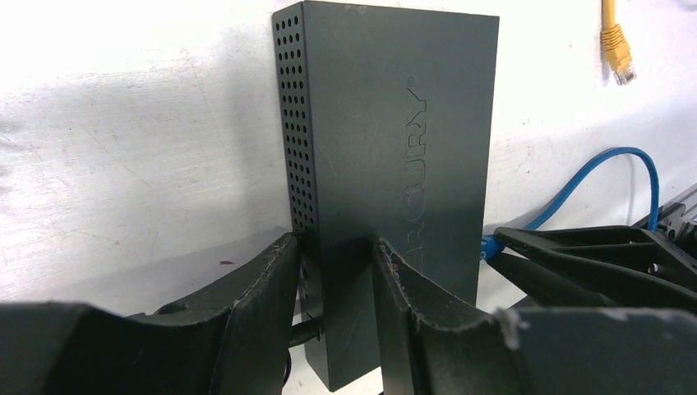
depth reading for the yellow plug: 253 millimetres
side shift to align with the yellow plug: right 197 millimetres
